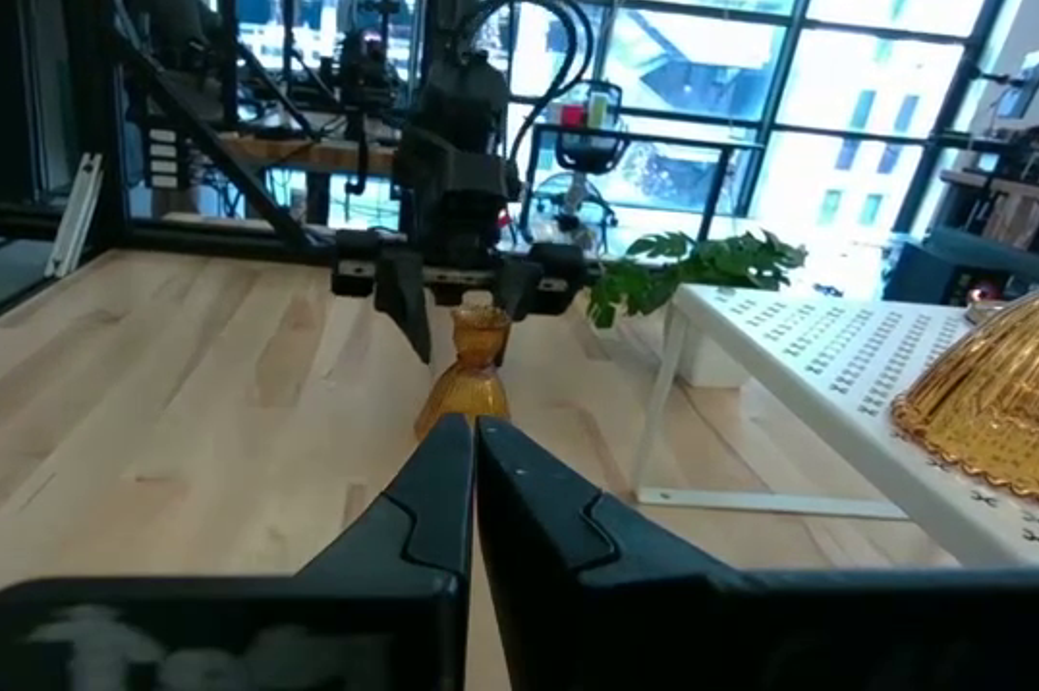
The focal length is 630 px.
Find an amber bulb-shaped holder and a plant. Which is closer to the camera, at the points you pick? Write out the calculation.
Amber bulb-shaped holder: at (470, 392), depth ≈ 41.8 cm
Plant: at (740, 263), depth ≈ 48.3 cm
Compare the depths: 41.8 < 48.3
Answer: amber bulb-shaped holder
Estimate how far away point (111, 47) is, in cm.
67.0
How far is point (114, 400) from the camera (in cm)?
43.7
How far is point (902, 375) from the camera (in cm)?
25.1
